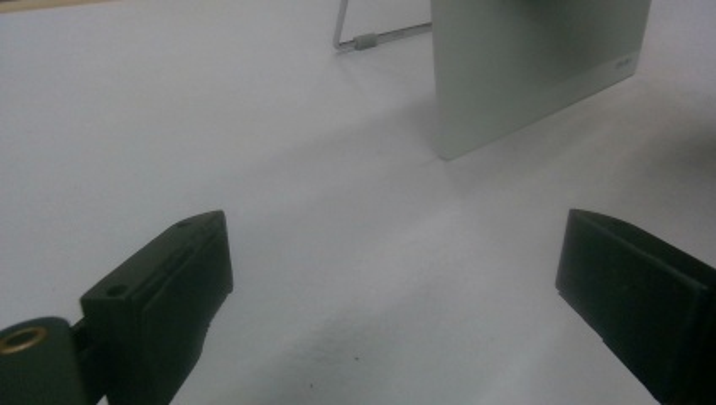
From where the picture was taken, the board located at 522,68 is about 0.221 meters away.
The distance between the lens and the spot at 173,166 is 0.199 meters.
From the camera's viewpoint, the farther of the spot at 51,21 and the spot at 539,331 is the spot at 51,21.
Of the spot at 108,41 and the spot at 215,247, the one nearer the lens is the spot at 215,247.
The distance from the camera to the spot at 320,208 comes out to 0.185 meters.
